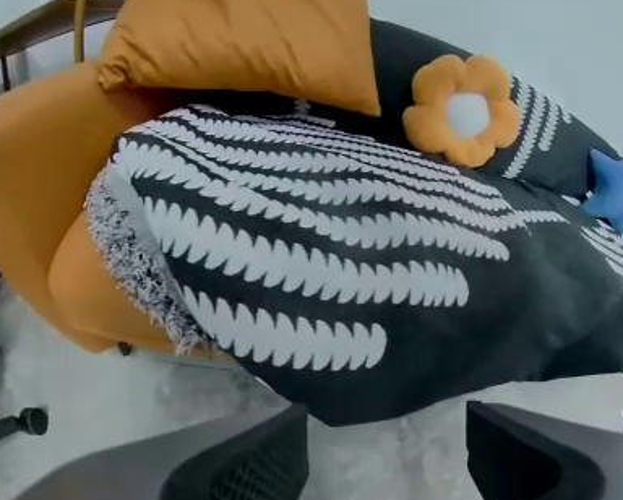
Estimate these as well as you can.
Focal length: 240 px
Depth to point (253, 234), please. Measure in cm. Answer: About 23 centimeters from the camera.
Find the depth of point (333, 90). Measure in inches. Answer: Point (333, 90) sits about 17 inches away.
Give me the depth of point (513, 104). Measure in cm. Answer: Maybe 44 centimeters.
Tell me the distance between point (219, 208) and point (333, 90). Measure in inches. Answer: Best guess: 13 inches.
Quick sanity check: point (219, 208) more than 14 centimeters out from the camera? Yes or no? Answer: Yes.
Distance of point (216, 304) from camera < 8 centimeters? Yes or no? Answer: No.
